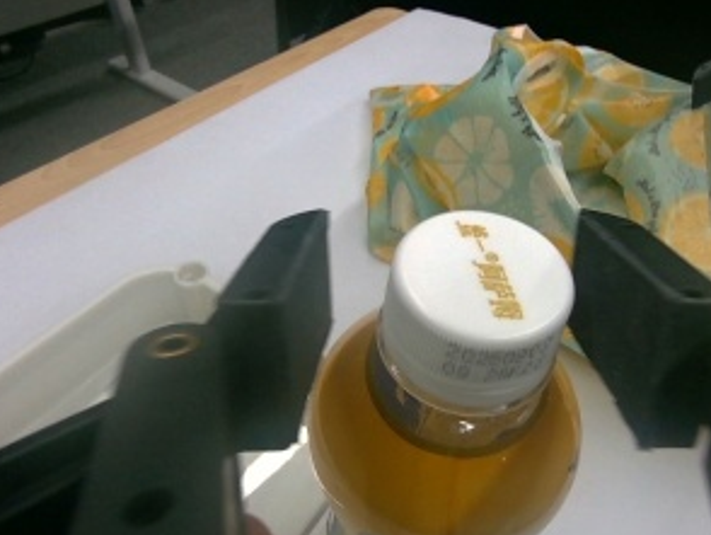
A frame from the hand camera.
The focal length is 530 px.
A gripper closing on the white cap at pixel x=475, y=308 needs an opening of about 27 mm.
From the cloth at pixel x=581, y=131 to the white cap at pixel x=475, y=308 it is 305 mm.
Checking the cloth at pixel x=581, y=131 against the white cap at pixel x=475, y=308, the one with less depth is the white cap.
